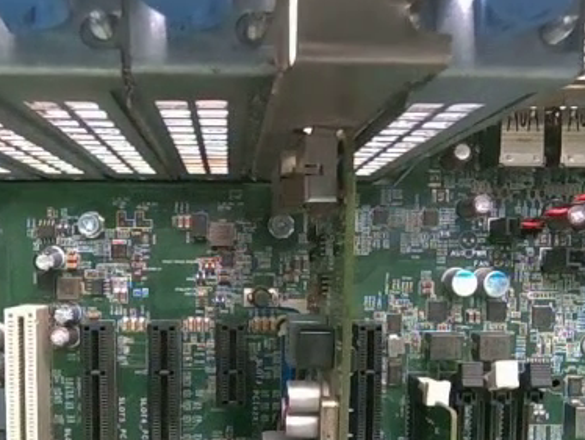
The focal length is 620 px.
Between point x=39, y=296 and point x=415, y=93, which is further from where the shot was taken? point x=39, y=296
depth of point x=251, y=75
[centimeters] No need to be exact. about 9 cm
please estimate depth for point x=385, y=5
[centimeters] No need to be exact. about 8 cm
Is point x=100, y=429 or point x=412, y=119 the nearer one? point x=412, y=119
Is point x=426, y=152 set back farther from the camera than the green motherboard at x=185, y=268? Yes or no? no
